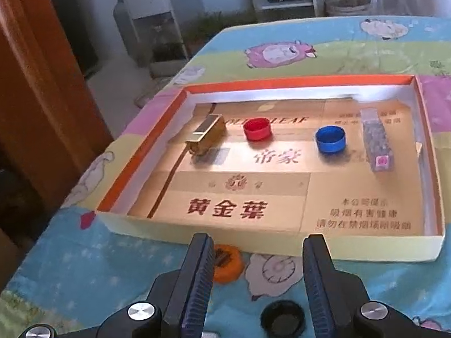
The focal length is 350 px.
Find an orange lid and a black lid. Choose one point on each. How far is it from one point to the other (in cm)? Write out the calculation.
Orange lid: at (226, 262), depth ≈ 26.4 cm
Black lid: at (282, 321), depth ≈ 22.0 cm
Offset across the image ≈ 5.1 cm
Depth offset = 26.4 - 22.0 = 4.4 cm
Distance = √(offset across the image² + depth offset²) = √(5.1² + 4.4²) = 6.7 cm
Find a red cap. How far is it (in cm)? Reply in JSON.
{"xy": [257, 128], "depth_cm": 40.2}
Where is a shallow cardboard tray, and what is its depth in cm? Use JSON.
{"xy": [430, 173], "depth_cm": 27.7}
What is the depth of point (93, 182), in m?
0.39
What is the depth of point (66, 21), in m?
2.42
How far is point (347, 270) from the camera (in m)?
0.24
